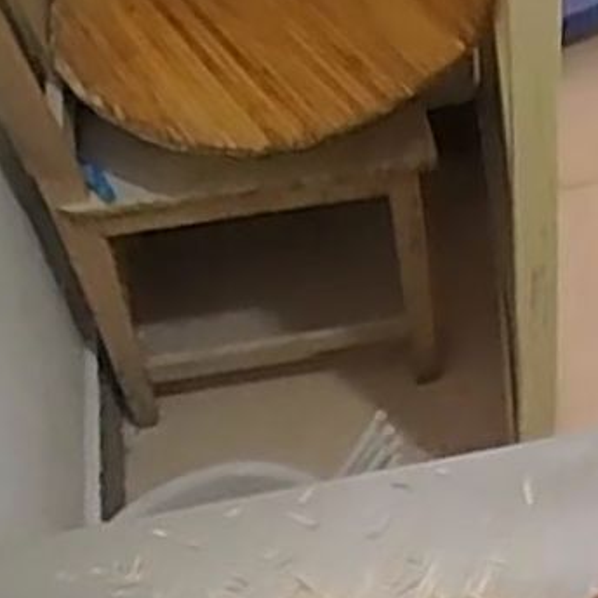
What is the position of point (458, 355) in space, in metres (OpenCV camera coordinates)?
(0.225, 0.080, 1.701)

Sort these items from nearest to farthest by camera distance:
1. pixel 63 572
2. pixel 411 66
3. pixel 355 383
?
pixel 63 572 < pixel 411 66 < pixel 355 383

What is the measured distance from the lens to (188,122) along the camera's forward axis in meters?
1.245

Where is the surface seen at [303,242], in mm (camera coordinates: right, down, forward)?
(7, -82, 1774)

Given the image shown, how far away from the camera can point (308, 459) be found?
1.735 m

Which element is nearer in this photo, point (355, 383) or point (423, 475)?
point (423, 475)

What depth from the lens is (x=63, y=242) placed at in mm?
1414

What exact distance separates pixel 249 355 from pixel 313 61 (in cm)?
51.1

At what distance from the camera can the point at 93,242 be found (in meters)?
1.424

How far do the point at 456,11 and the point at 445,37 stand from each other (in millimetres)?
54

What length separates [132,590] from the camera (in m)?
0.705

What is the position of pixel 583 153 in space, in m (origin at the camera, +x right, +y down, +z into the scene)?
(0.437, -0.224, 1.845)

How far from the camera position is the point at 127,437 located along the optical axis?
1.705 metres

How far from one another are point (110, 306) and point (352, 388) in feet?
1.237

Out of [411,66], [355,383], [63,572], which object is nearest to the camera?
[63,572]

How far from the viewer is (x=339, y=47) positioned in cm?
129.5

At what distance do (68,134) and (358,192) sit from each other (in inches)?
12.63

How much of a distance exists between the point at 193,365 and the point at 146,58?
51.1cm

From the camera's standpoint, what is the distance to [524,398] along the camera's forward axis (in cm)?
129.0

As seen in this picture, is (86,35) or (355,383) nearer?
(86,35)

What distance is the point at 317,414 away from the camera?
5.635 ft

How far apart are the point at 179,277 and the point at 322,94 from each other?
0.599m
